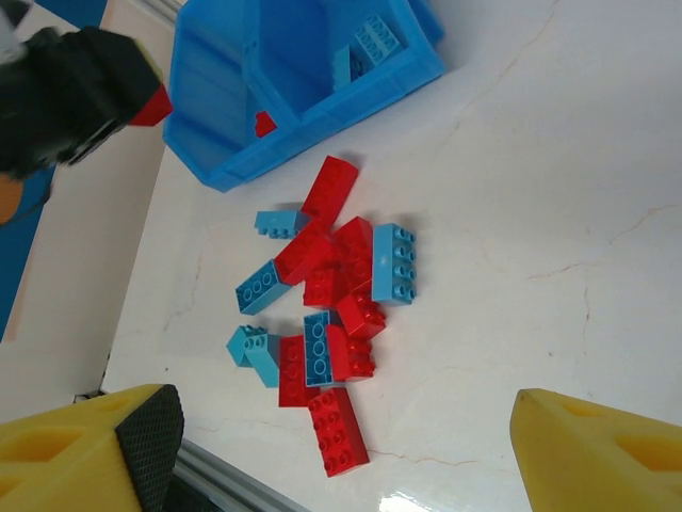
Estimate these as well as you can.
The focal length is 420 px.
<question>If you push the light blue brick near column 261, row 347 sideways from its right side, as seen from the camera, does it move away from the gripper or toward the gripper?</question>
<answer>away from the gripper</answer>
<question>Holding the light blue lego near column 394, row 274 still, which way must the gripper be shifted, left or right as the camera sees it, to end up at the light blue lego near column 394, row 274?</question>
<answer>right</answer>
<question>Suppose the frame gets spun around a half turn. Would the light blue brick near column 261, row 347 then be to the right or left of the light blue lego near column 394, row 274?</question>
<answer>right</answer>
